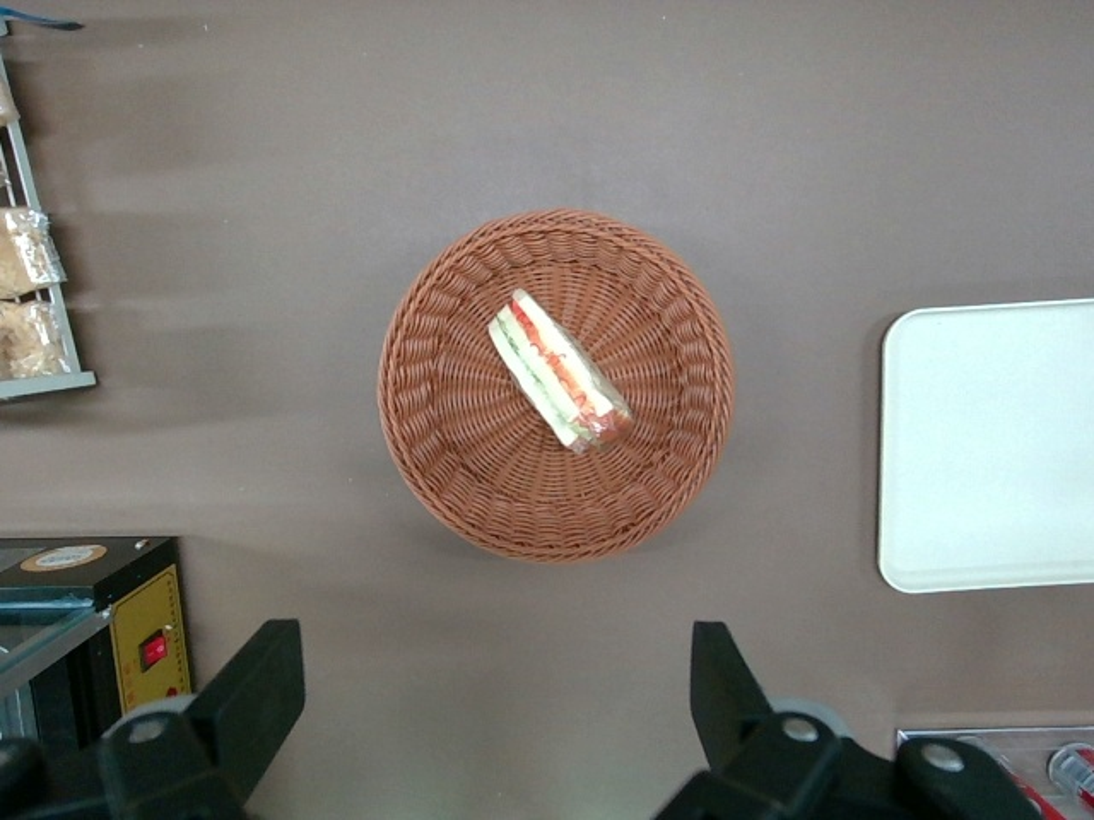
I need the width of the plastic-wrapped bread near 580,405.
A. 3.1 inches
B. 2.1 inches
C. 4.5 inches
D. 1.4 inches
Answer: B
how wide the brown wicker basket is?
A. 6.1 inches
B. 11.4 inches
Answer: B
